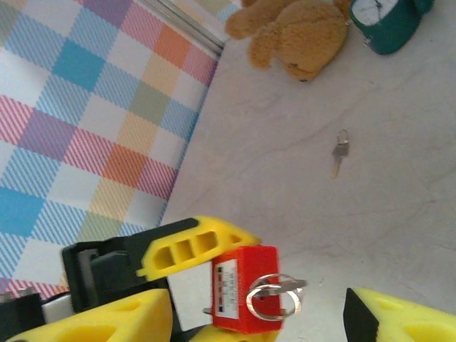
A hand reaching in from which edge of the photo is less likely to knock the clock @ (388, 16), right or left? Answer: left
If you listed the objects in the order a Hebrew reader scans a line, which comes last, the red padlock @ (239, 267) or the key @ (341, 150)? Answer: the red padlock
Would pushing the red padlock @ (239, 267) to the right, as seen from the camera, move it toward the clock @ (388, 16)? Answer: yes
If a waterline drawn on the image rose steadily from its bottom edge, which of the red padlock @ (239, 267) or the key @ (341, 150) would it reach last? Answer: the key
With focus locked on the red padlock @ (239, 267), does the clock @ (388, 16) sit behind the focus or in front of the focus? Answer: behind the focus
